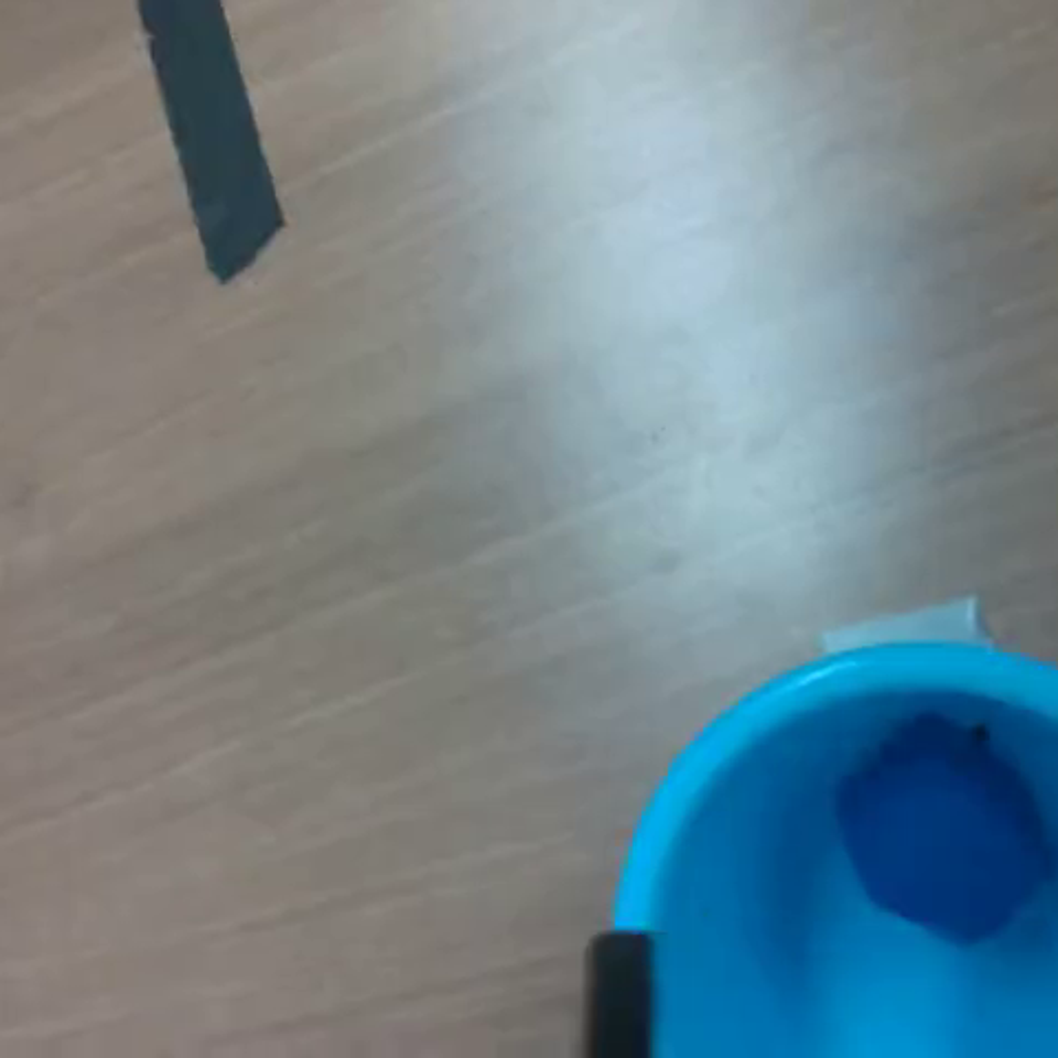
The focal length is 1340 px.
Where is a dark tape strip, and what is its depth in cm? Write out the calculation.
Position in the image: (214, 144)
Opposite edges: (174, 143), (255, 120)
Span in the image = √((255 - 174)² + (143 - 120)²) = 84 px
Actual span ≈ 2.3 cm
Distance = focal length × actual span / span in the image = 1340 × 2.3 / 84 = 36.7 cm
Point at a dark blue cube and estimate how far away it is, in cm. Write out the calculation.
Position in the image: (942, 829)
Opposite edges: (866, 891), (1019, 775)
Span in the image = √((1019 - 866)² + (891 - 775)²) = 192 px
Actual span ≈ 3.7 cm
Distance = focal length × actual span / span in the image = 1340 × 3.7 / 192 = 25.8 cm
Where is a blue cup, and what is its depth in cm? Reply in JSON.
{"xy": [721, 882], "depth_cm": 24.3}
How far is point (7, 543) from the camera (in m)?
0.35
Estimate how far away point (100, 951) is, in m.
0.33
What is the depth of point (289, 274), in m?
0.34
